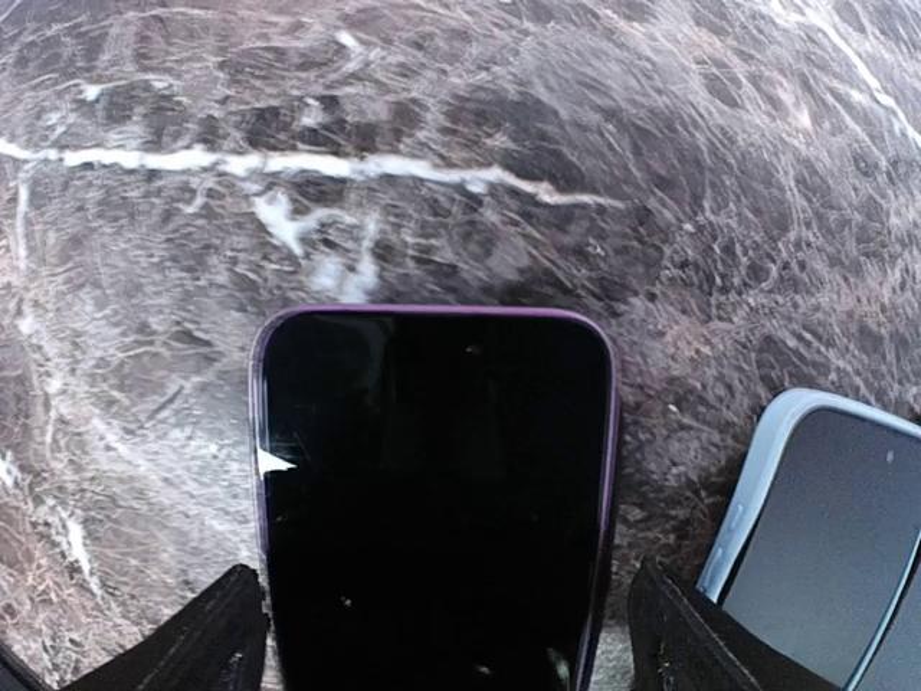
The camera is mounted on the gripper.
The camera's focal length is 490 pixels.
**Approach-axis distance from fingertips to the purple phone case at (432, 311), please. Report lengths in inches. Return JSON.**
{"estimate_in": 1.1}

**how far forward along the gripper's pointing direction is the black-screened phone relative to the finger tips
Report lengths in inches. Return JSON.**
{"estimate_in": 0.5}

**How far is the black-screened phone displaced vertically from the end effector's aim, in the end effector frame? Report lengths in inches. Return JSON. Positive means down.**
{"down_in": -0.8}

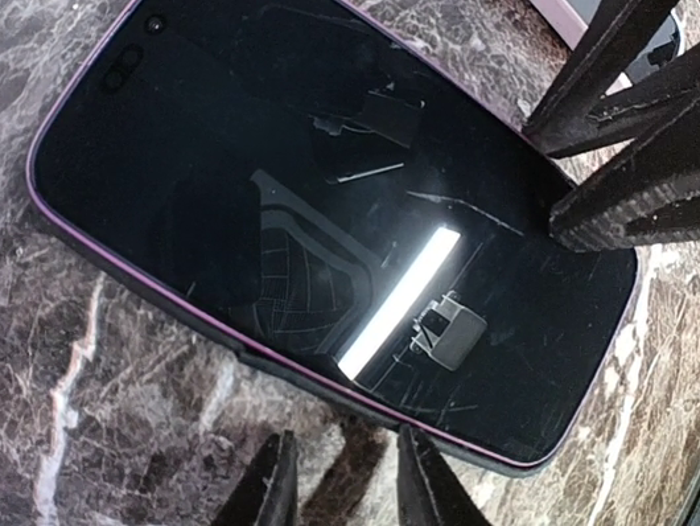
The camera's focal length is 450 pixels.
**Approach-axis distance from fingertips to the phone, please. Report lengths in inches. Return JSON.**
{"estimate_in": 0.8}

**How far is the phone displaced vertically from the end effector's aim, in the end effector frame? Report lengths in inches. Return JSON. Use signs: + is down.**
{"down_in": -2.1}

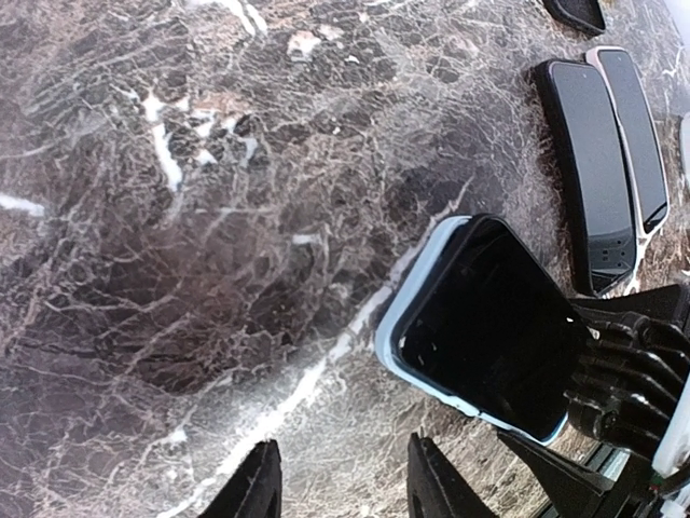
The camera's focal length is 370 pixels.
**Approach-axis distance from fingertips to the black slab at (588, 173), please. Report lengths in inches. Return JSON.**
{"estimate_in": 5.0}

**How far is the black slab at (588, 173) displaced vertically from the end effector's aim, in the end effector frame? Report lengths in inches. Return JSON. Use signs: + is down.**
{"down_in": -2.4}

